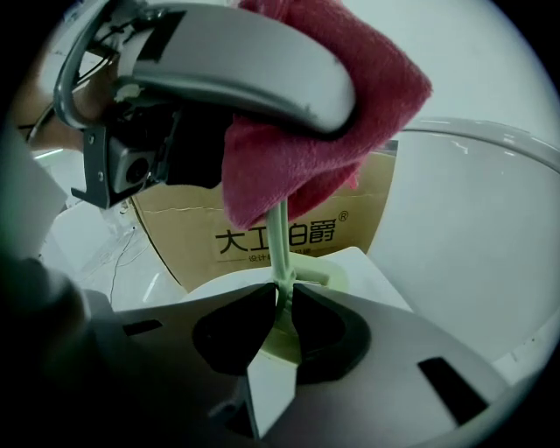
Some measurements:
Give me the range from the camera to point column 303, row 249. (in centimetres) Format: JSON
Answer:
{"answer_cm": 44.3}
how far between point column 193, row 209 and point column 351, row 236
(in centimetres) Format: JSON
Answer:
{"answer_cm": 50.5}
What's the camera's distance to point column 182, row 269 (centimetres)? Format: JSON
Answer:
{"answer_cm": 38.8}
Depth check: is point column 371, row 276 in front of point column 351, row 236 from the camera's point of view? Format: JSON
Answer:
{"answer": true}
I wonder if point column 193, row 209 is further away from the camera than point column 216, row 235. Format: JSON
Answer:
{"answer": false}
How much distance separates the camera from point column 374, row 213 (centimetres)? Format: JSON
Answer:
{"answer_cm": 40.5}
